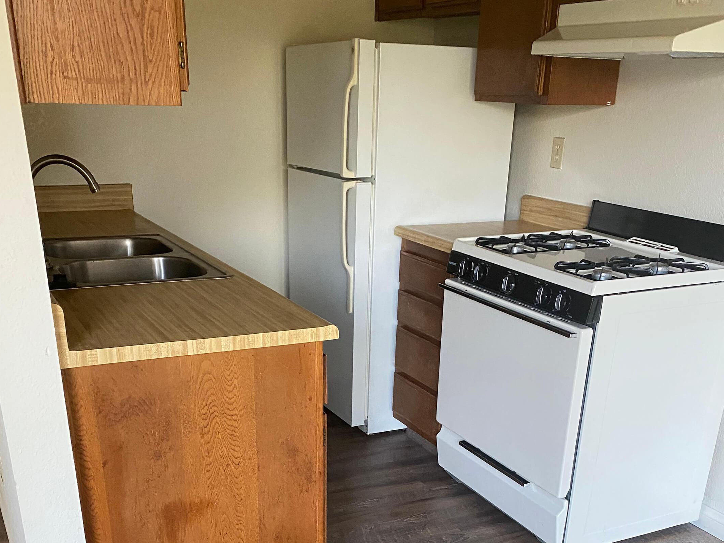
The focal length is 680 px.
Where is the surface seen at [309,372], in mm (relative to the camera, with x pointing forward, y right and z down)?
(1552, -120, 232)

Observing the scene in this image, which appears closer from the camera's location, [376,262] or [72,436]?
[72,436]

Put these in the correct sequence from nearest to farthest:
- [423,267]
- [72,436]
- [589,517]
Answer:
[72,436], [589,517], [423,267]

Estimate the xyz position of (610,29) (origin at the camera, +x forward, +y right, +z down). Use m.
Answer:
(2.01, 0.74, -0.72)

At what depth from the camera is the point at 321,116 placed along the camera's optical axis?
2872mm

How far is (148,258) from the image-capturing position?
2171mm

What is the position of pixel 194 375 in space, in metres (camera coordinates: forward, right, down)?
(1.46, -0.36, 0.22)

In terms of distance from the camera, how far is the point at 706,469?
2226 mm

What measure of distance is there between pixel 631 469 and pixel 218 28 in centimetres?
253

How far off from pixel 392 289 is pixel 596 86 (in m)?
1.12

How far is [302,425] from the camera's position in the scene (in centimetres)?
158

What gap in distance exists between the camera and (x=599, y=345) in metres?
1.87

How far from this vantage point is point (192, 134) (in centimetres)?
322

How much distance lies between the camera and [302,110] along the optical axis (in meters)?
3.06

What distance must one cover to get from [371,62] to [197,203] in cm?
120

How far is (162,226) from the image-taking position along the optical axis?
3.21m

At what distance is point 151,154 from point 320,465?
6.66 ft

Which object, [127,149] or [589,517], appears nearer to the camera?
[589,517]

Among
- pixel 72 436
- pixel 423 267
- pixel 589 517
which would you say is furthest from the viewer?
pixel 423 267

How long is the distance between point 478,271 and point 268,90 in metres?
1.63

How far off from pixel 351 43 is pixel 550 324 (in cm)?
132

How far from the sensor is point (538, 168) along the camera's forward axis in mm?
2877
